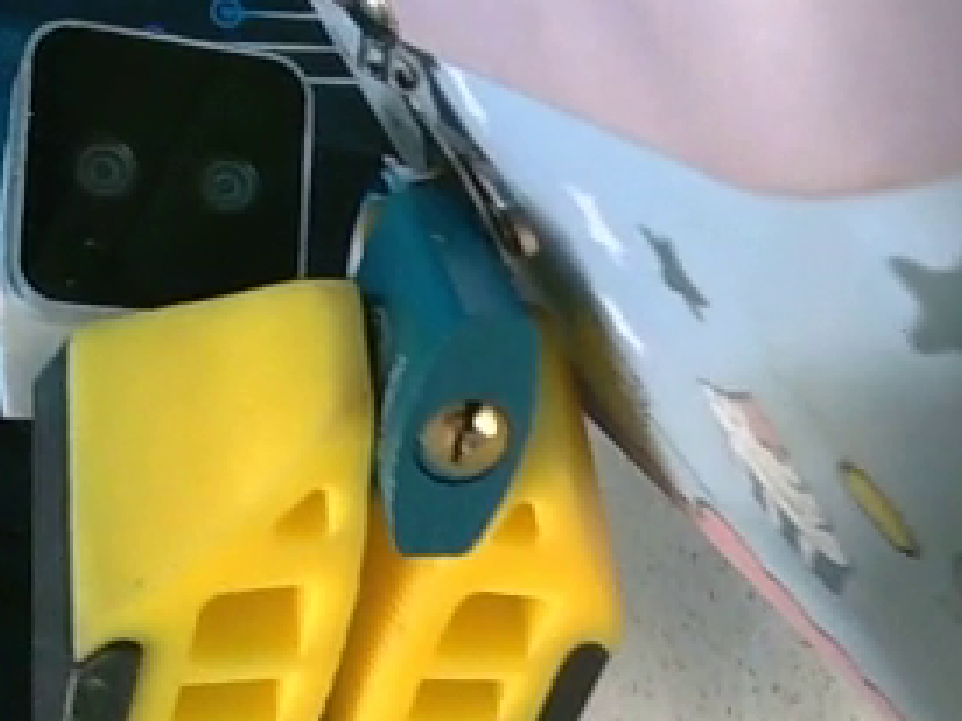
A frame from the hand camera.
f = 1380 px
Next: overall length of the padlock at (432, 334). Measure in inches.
That's around 1.3 in.
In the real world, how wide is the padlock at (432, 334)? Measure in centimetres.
Something like 1.4 cm.
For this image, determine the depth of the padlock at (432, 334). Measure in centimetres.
That's 11.1 cm.
